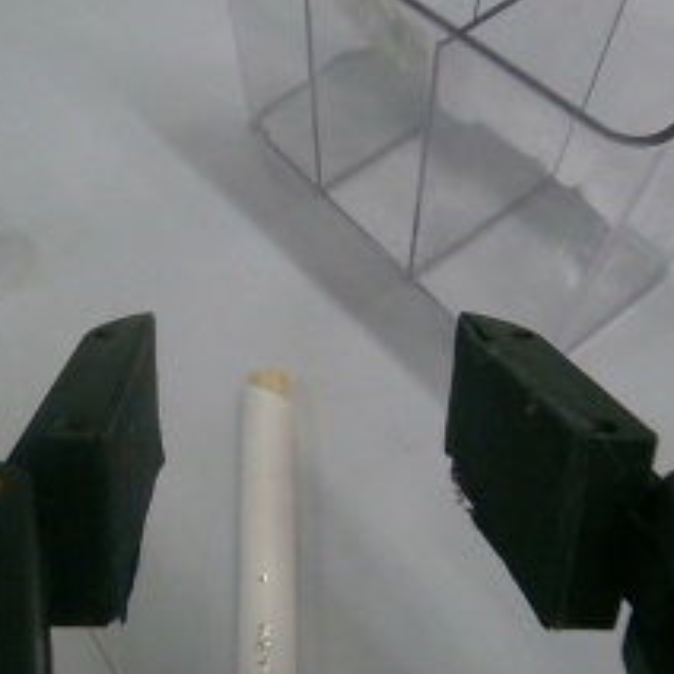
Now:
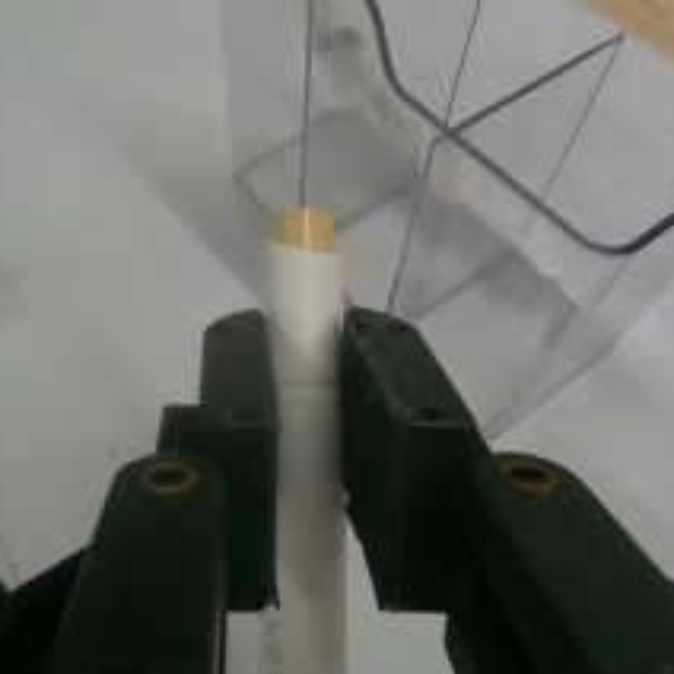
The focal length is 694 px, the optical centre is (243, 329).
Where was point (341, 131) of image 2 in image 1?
[347, 52]
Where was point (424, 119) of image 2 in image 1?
[429, 21]
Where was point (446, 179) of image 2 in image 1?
[459, 90]
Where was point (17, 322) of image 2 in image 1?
[34, 285]
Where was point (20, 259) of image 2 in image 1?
[36, 222]
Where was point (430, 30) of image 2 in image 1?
out of view
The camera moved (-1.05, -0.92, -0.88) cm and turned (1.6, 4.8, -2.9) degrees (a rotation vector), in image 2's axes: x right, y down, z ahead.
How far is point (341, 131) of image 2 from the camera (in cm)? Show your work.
Match in image 1: (347, 52)
Lens distortion: small
Corrected for the turn = (347, 52) rotated by (-1.6, -4.8, 2.9) degrees = (300, 81)
Shift in y = 81 - 131 = -50 px
Pixels from centre = 81 - 329 = -248 px
Depth = (focal length * move down - pixels from centre * move ahead) / shift = (694 * (-0.92) - (-248) * (-0.88)) / (-50) = (-638.48 - 218.24) / (-50) = -856.72 / (-50) = 17.1 cm
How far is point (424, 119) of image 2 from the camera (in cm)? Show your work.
Match in image 1: (429, 21)
Lens distortion: small
Corrected for the turn = (429, 21) rotated by (-1.6, -4.8, 2.9) degrees = (380, 58)
Shift in y = 58 - 119 = -61 px
Pixels from centre = 58 - 329 = -271 px
Depth = (focal length * move down - pixels from centre * move ahead) / shift = (694 * (-0.92) - (-271) * (-0.88)) / (-61) = (-638.48 - 238.48) / (-61) = -876.96 / (-61) = 14.4 cm
